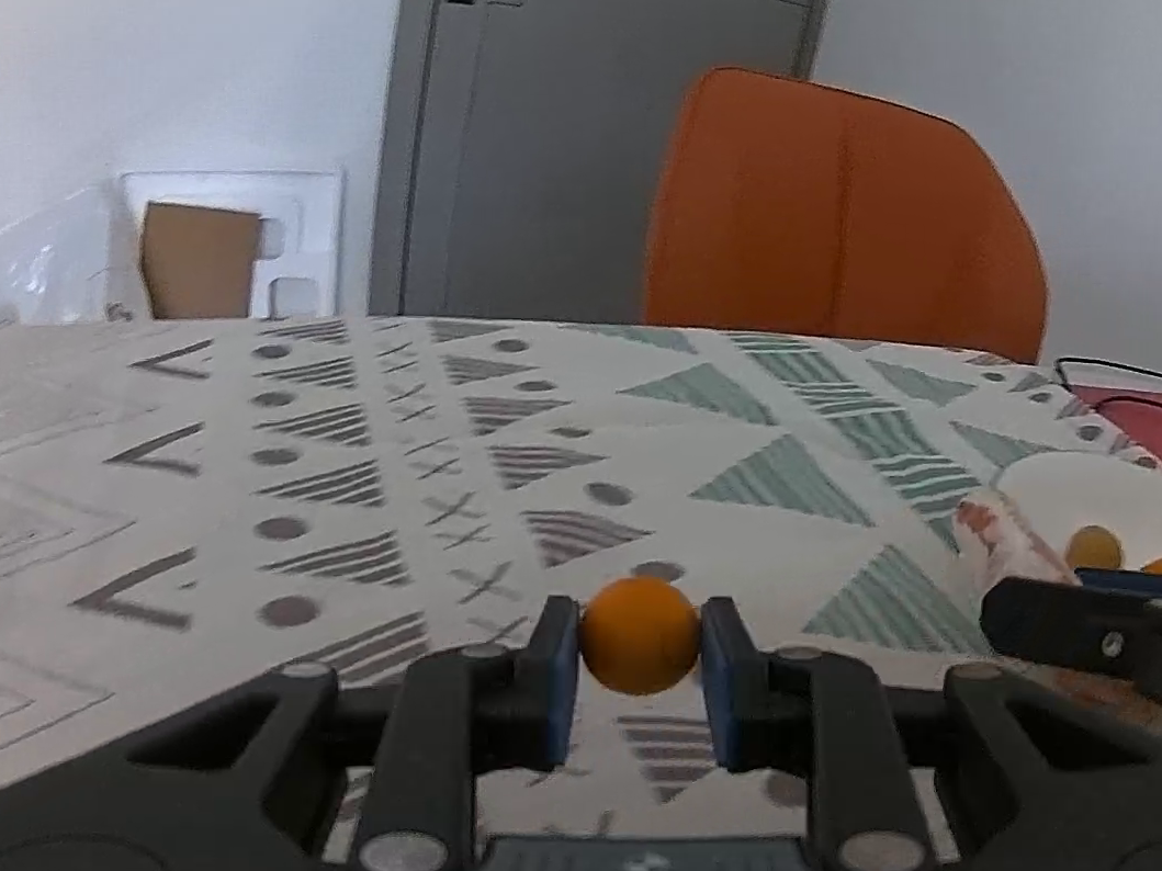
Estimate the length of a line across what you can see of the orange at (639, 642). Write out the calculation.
Real span ≈ 2.2 cm
Edge pixels: (639, 577), (639, 694)
Span in pixels = 694 - 577 = 117 px
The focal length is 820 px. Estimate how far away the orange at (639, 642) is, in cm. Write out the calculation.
Distance = focal length × real span / span in pixels = 820 × 2.2 / 117 = 15.4 cm
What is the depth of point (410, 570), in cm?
25.6
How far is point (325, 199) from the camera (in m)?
1.453
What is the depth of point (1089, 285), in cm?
102.7
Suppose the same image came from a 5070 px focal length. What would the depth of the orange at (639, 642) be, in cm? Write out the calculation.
Distance = focal length × real span / span in pixels = 5070 × 2.2 / 117 = 95.3 cm
